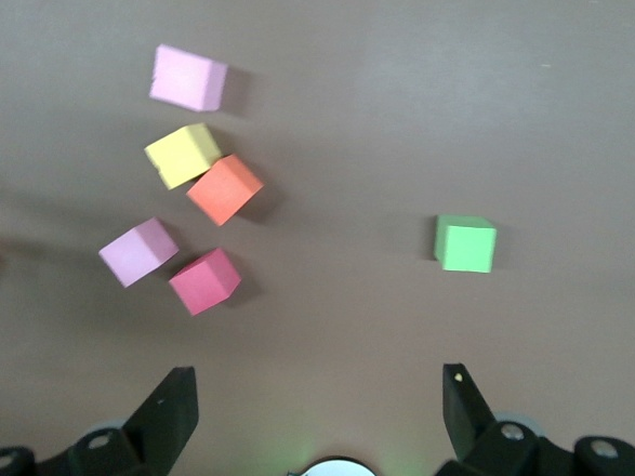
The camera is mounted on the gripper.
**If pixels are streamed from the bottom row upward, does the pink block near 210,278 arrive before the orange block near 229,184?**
yes

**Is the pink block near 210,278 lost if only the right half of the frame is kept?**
yes

